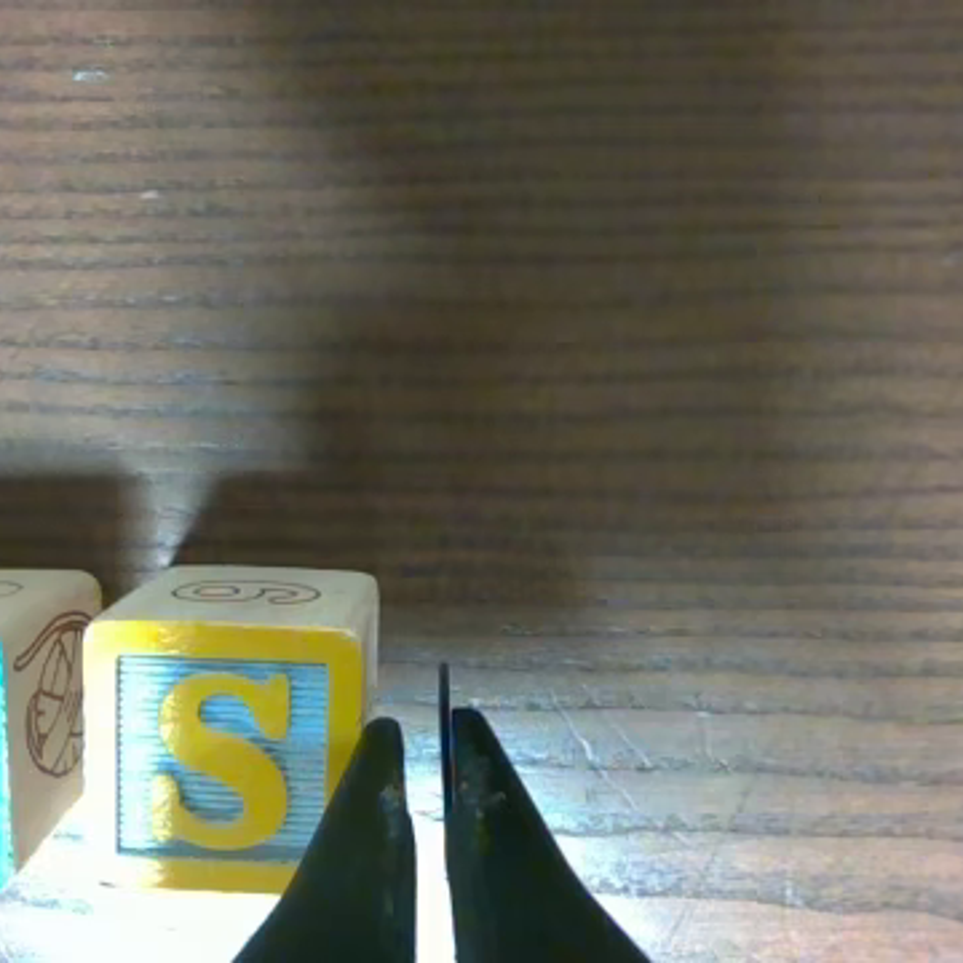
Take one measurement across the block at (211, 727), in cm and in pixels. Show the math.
Physical span: about 2.8 cm
Edge pixels: (90, 726), (360, 730)
Span in pixels = sqrt((360 - 90)^2 + (730 - 726)^2) = 270 px
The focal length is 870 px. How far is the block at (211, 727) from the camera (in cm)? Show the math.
Depth = focal length * physical span / span in pixels = 870 * 2.8 / 270 = 9.0 cm
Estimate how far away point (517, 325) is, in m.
0.117
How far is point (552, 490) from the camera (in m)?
0.119
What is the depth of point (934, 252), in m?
0.115
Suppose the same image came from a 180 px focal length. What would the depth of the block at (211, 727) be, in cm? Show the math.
Depth = focal length * physical span / span in pixels = 180 * 2.8 / 270 = 1.9 cm
